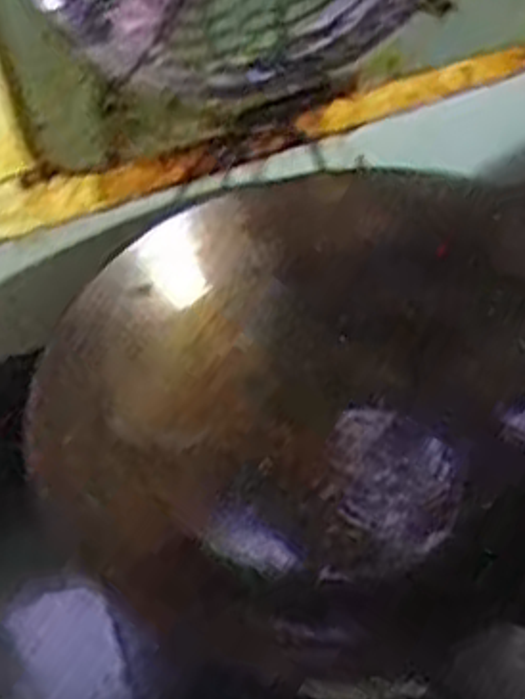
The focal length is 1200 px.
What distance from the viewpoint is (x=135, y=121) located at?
32.45 inches

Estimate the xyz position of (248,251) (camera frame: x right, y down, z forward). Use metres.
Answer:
(-0.009, -0.065, 0.789)

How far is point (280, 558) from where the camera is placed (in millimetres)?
738

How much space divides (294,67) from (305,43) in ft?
0.07

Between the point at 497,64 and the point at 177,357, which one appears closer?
the point at 177,357

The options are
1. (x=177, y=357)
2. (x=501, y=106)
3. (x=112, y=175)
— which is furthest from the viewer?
(x=501, y=106)

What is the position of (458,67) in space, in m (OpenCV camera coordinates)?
(0.152, -0.219, 0.916)

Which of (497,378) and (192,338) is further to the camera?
(497,378)

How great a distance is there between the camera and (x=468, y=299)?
0.88m

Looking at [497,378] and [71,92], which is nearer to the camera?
[71,92]

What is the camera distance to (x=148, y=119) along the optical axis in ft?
2.71

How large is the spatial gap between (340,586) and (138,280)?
0.24 m

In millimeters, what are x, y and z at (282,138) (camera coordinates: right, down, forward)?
(15, -157, 886)

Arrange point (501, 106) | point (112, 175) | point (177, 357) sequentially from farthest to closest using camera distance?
1. point (501, 106)
2. point (112, 175)
3. point (177, 357)

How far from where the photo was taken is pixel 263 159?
34.81 inches

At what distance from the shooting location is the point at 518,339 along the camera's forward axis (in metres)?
0.88

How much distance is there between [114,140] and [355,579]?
1.117 feet

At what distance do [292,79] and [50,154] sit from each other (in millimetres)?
192

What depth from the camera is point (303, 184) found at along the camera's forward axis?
89.1 centimetres

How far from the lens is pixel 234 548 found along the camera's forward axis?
729mm

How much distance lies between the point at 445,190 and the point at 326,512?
240 millimetres

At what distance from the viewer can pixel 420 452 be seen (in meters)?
0.80

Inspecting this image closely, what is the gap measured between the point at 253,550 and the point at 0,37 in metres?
0.36
